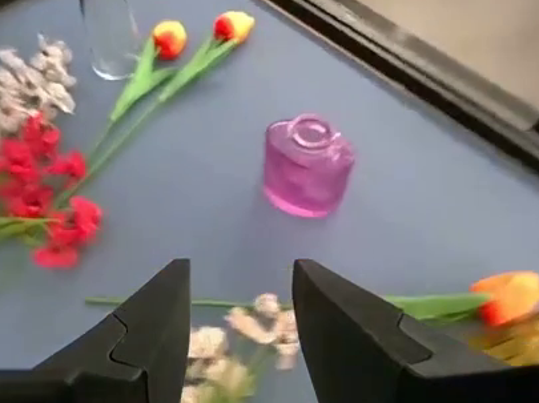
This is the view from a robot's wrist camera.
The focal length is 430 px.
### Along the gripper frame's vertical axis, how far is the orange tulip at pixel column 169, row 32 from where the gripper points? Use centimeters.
6.8cm up

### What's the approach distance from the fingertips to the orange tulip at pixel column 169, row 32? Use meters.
0.393m

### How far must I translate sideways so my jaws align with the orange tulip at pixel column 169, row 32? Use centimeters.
5.4cm left

